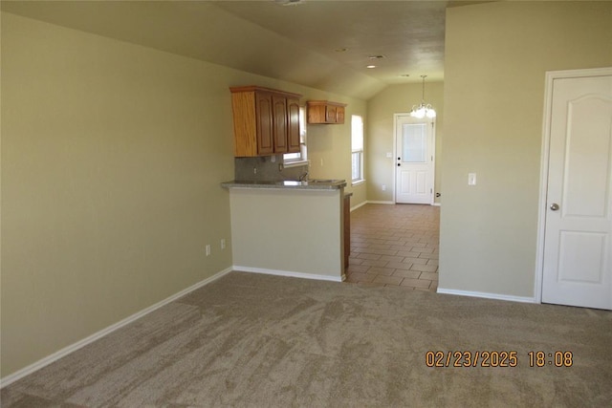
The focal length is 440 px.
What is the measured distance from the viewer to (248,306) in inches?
158

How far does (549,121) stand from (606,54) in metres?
0.63

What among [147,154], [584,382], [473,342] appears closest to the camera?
[584,382]

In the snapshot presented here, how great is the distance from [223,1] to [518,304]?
3.63 m

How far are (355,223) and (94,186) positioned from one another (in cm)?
515

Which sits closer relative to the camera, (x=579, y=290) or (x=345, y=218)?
(x=579, y=290)

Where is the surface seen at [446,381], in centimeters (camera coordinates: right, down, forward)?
(88, 111, 273)

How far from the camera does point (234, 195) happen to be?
5043 millimetres

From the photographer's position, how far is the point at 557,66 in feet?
11.8

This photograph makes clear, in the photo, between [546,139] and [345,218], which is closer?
[546,139]

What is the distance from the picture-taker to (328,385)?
270cm

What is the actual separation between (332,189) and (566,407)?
2.75 meters

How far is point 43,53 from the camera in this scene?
2875mm

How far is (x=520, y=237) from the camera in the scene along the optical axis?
3.91 m

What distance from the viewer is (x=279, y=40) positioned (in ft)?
15.6

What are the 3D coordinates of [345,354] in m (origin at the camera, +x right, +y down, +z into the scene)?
(0.28, 1.07, 3.08)

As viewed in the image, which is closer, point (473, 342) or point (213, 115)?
point (473, 342)

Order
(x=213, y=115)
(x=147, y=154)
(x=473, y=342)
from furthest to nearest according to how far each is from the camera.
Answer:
1. (x=213, y=115)
2. (x=147, y=154)
3. (x=473, y=342)

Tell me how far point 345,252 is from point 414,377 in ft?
7.74

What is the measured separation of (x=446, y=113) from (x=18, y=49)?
331 centimetres

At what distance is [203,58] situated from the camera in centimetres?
438

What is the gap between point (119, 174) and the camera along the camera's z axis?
3.52 meters

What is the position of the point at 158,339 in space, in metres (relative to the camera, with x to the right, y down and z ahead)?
(-1.14, 1.05, 3.37)
